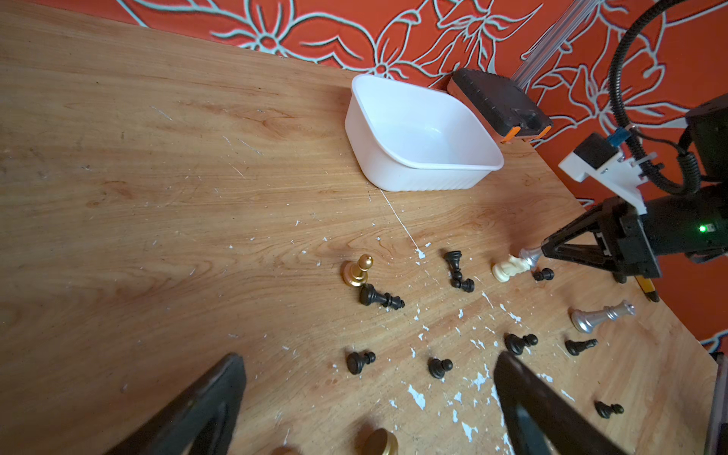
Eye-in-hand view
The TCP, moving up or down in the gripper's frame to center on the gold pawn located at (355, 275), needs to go 3 in down.
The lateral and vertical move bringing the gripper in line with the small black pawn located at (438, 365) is 3 in right and 5 in down.
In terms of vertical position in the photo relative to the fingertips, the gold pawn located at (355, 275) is further up.
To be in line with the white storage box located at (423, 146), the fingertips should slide 4 in right.
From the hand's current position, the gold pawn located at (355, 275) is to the left.
